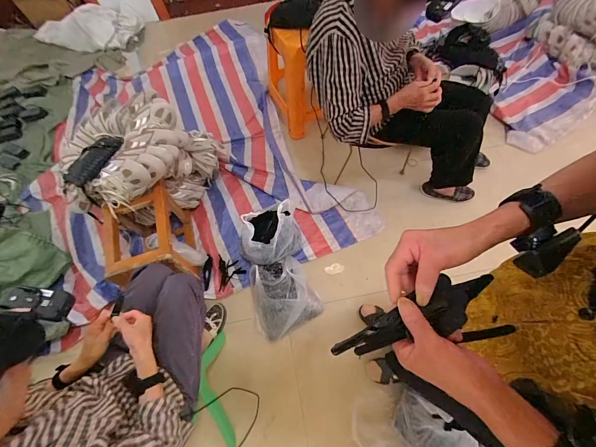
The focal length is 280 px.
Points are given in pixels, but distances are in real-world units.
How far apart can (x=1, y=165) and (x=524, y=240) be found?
2318 mm

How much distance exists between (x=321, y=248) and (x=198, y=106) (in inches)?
46.01

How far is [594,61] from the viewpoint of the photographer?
1.51 meters

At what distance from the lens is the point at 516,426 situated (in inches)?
9.32

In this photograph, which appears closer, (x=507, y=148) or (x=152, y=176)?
(x=152, y=176)

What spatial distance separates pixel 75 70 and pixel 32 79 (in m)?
0.26

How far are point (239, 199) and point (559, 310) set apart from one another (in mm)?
1245

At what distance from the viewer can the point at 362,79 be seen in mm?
912

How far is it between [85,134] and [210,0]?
69.52 inches

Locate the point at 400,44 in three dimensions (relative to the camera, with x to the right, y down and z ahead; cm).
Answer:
(36.1, -63.0, 100.2)

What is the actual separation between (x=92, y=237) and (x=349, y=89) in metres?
1.28

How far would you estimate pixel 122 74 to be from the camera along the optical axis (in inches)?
77.37

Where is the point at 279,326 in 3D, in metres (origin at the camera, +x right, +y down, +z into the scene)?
(-0.070, 0.388, 1.077)

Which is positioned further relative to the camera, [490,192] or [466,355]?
[490,192]

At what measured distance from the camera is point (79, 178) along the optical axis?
974mm

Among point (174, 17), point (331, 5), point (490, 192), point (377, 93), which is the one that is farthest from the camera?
point (174, 17)

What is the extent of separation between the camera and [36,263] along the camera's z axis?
120.0 cm

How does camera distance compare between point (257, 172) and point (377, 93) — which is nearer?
point (377, 93)

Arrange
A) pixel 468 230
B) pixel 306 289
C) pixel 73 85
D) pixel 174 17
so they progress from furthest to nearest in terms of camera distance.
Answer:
pixel 174 17 > pixel 73 85 > pixel 306 289 > pixel 468 230

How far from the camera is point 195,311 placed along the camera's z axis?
851mm

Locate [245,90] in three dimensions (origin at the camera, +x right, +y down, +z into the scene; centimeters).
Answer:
(-32.5, -81.9, 175.5)

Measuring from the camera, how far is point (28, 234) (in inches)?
46.28

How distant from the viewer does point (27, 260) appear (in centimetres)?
117.9
